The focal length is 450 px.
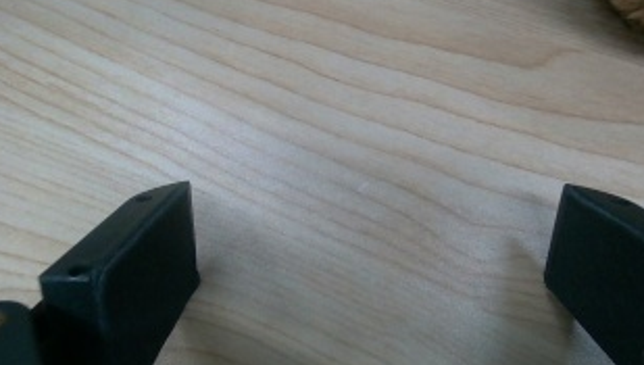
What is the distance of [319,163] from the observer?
117 millimetres

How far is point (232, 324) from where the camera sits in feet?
0.323

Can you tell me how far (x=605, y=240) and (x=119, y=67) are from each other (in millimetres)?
130

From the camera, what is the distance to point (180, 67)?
0.133 meters

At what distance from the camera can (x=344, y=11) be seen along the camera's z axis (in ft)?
0.471

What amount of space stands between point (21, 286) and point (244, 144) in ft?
0.202

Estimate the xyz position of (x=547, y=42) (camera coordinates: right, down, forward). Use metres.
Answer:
(0.068, -0.042, 0.136)

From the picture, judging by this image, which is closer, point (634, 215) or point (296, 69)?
point (634, 215)

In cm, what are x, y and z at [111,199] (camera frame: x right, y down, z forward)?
(-5.3, 0.4, 11.3)

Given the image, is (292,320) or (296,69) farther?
(296,69)

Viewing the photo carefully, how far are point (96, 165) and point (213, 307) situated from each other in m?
0.050

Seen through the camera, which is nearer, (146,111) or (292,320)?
(292,320)

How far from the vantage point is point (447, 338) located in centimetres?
9.6

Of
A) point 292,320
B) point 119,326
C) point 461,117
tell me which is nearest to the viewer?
point 119,326

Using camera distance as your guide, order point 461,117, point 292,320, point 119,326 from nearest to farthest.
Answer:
1. point 119,326
2. point 292,320
3. point 461,117

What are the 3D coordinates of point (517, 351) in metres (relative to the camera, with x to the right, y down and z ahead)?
(0.041, 0.036, 0.094)

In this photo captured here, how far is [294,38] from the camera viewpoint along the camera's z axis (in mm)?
138

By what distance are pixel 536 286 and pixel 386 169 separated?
0.044 meters

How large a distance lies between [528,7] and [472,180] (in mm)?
68

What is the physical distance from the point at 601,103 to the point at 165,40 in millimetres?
128

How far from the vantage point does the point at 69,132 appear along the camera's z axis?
0.123 m

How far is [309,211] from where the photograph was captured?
111 mm

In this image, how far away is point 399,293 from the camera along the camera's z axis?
3.97 inches
